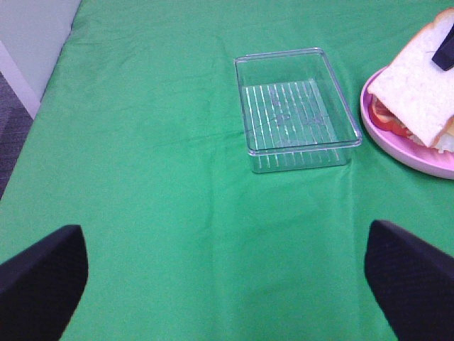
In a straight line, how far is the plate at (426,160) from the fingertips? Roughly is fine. 39 cm.
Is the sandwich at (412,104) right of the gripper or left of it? Right.
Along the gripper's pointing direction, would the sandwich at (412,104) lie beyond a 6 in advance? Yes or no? Yes.
